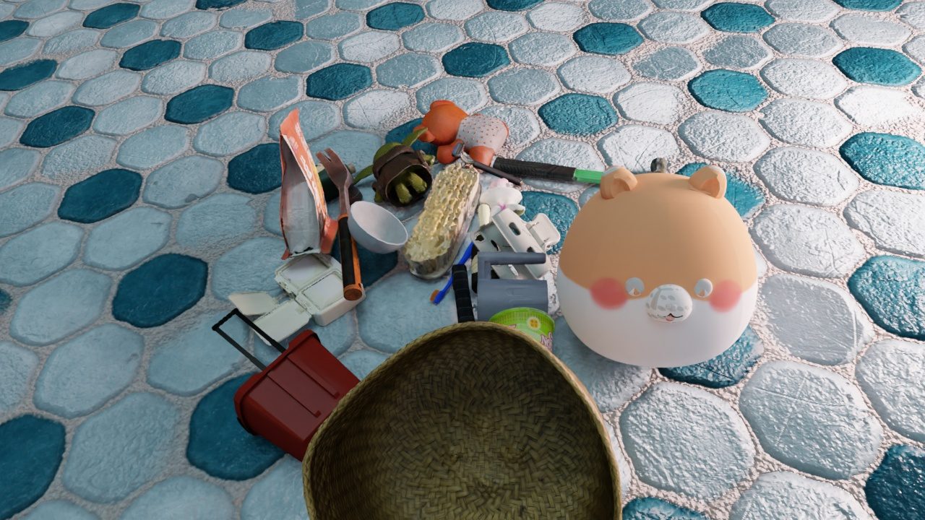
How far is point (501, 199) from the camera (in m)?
1.18
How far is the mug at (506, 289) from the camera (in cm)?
99.3
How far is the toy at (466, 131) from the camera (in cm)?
132.6
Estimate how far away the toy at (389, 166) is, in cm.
125.1
